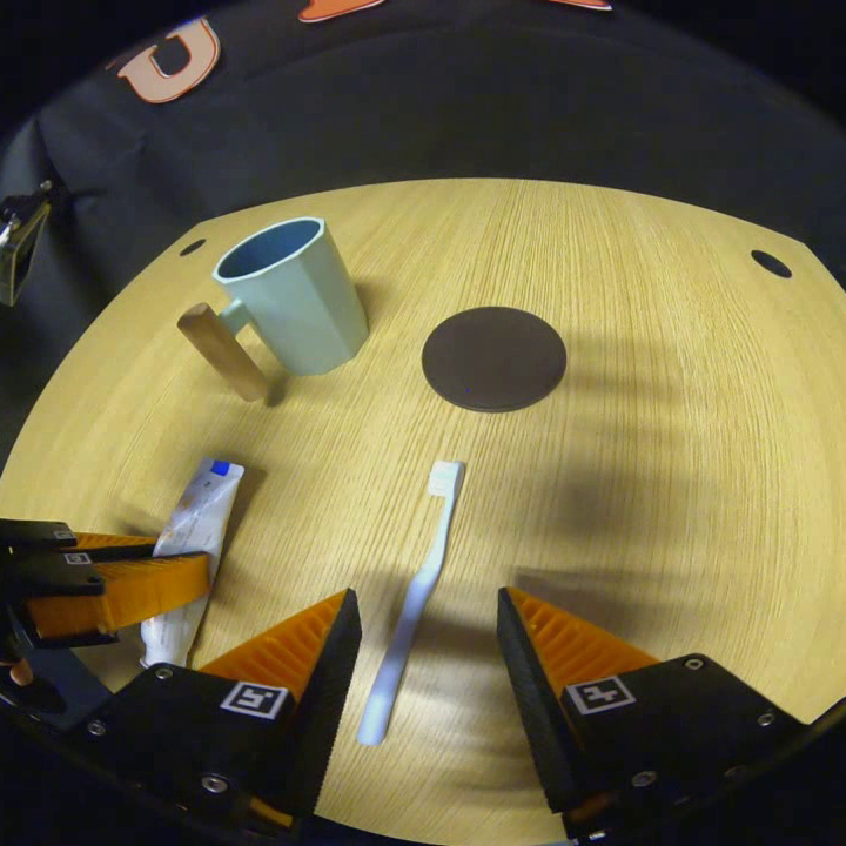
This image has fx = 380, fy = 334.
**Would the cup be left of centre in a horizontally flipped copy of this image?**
no

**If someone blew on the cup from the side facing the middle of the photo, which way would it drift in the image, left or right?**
left

